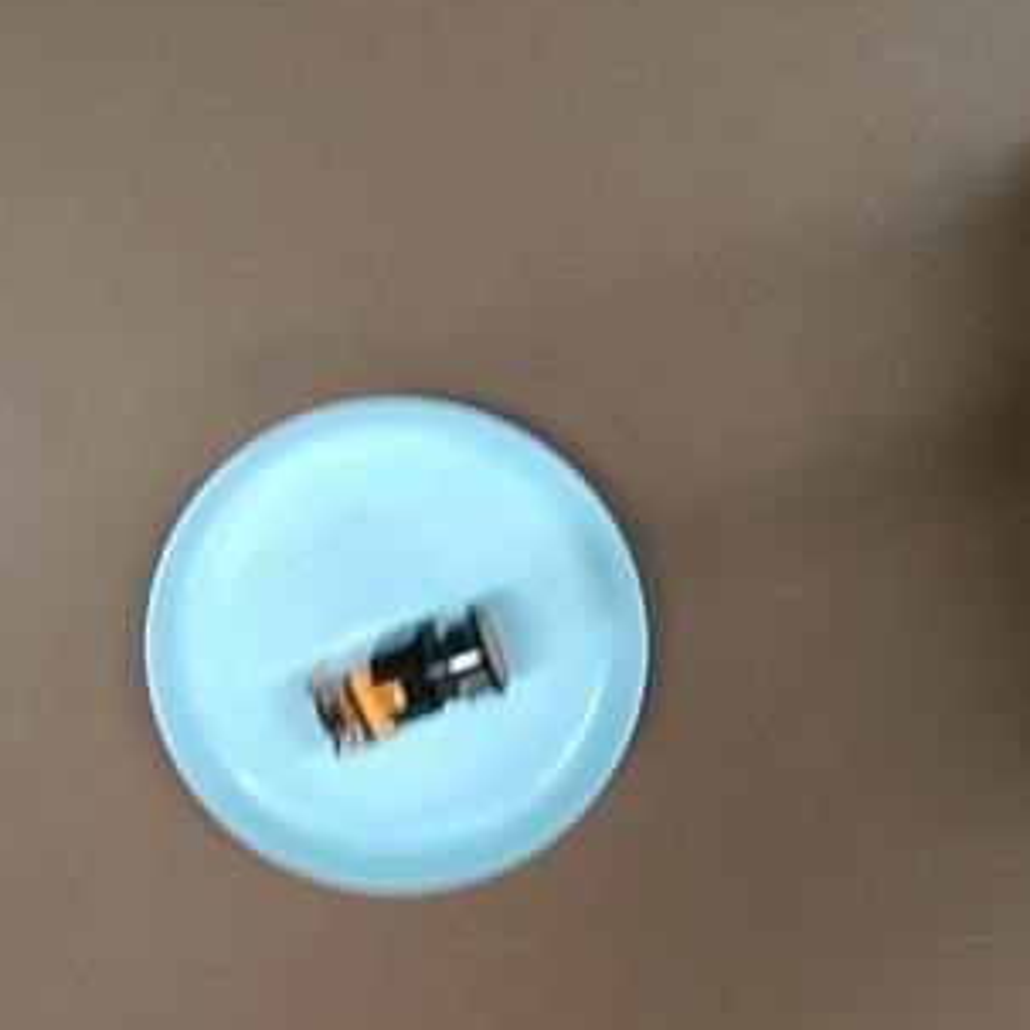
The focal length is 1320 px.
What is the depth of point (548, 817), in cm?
50.9
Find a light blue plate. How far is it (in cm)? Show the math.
Position in the image: (365, 518)
Edges: (147, 645), (647, 645)
Apparent span = 647 − 147 = 500 px
True span ≈ 18.6 cm
Distance = focal length × true span ÷ apparent span = 1320 × 18.6 ÷ 500 = 49.1 cm
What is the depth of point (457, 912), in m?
0.535
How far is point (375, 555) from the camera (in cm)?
49.2
